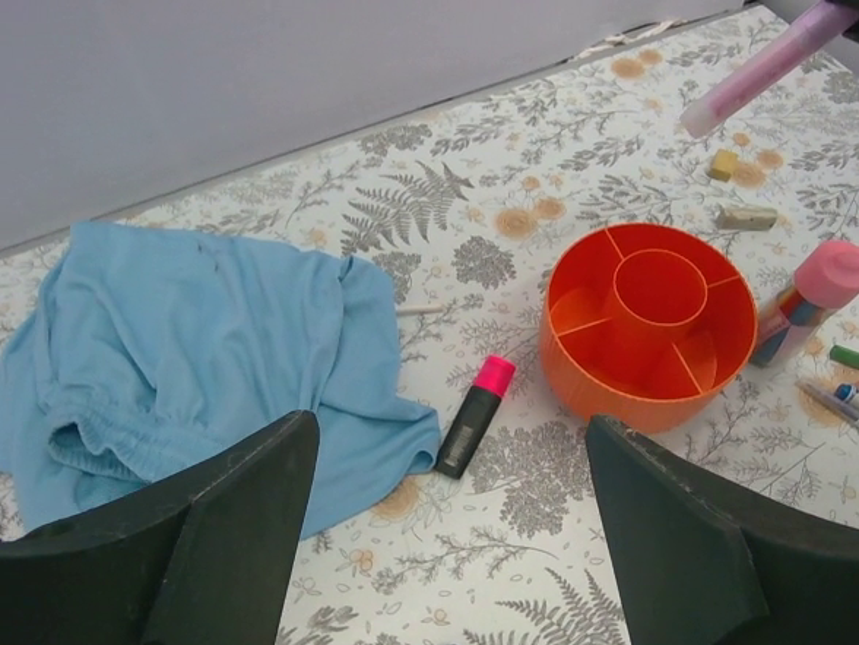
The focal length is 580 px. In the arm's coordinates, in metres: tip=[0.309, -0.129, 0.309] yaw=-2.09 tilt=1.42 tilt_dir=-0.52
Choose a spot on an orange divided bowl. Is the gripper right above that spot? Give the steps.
Orange divided bowl: at (644, 274)
Where the gripper would land: (436, 598)
Offset right in the picture ~ 0.144 m
Offset up in the picture ~ 0.205 m
Picture right, in the arm's axes = (cos(yaw), sin(yaw)) = (cos(-2.09), sin(-2.09)) = (-0.496, -0.868)
Picture up, in the arm's axes = (-sin(yaw), cos(yaw)) = (0.868, -0.496)
Move = offset right * picture right + offset up * picture up = 0.144 * (-0.496, -0.868) + 0.205 * (0.868, -0.496) = (0.107, -0.227) m
New position = tip + move = (0.309, -0.129) + (0.107, -0.227) = (0.416, -0.356) m
Distance to move = sqrt(0.107**2 + (-0.227)**2) = 0.251 m
Lined up (within 0.02 m)? 0.251 >= 0.02, so no
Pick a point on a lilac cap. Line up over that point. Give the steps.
Lilac cap: at (839, 269)
Where the gripper would land: (436, 598)
Offset right in the picture ~ 0.270 m
Offset up in the picture ~ 0.192 m
Picture right, in the arm's axes = (cos(yaw), sin(yaw)) = (cos(-2.09), sin(-2.09)) = (-0.496, -0.868)
Picture up, in the arm's axes = (-sin(yaw), cos(yaw)) = (0.868, -0.496)
Move = offset right * picture right + offset up * picture up = 0.270 * (-0.496, -0.868) + 0.192 * (0.868, -0.496) = (0.033, -0.330) m
New position = tip + move = (0.309, -0.129) + (0.033, -0.330) = (0.342, -0.459) m
Distance to move = sqrt(0.033**2 + (-0.330)**2) = 0.332 m
Lined up before moving (within 0.02 m)? 0.332 >= 0.02, so no
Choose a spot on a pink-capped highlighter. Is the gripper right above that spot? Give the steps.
Pink-capped highlighter: at (491, 383)
Where the gripper would land: (436, 598)
Offset right in the picture ~ 0.040 m
Offset up in the picture ~ 0.159 m
Picture right, in the arm's axes = (cos(yaw), sin(yaw)) = (cos(-2.09), sin(-2.09)) = (-0.496, -0.868)
Picture up, in the arm's axes = (-sin(yaw), cos(yaw)) = (0.868, -0.496)
Move = offset right * picture right + offset up * picture up = 0.040 * (-0.496, -0.868) + 0.159 * (0.868, -0.496) = (0.118, -0.114) m
New position = tip + move = (0.309, -0.129) + (0.118, -0.114) = (0.427, -0.243) m
Distance to move = sqrt(0.118**2 + (-0.114)**2) = 0.164 m
Lined up (within 0.02 m)? 0.164 >= 0.02, so no
